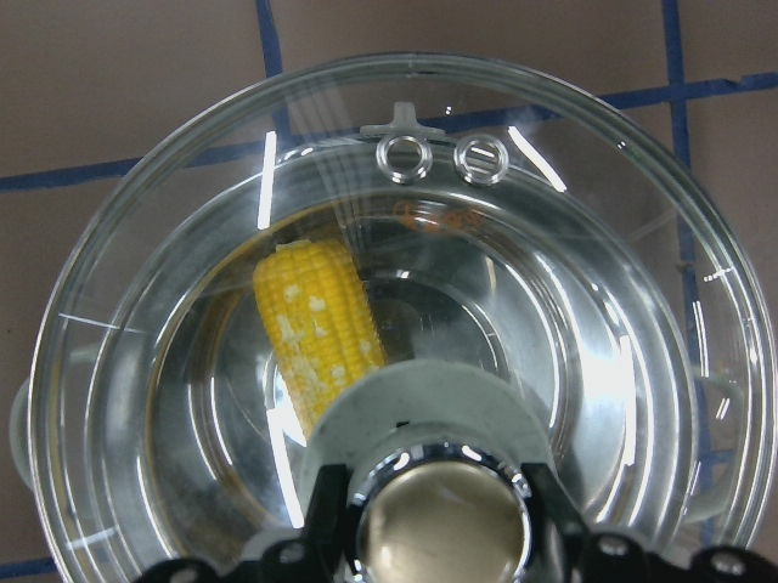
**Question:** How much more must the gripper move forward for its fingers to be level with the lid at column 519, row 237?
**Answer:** 70 mm

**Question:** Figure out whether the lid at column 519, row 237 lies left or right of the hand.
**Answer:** right

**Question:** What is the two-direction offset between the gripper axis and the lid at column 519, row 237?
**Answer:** right 38 mm; up 74 mm

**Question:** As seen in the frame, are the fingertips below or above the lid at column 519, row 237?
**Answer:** below

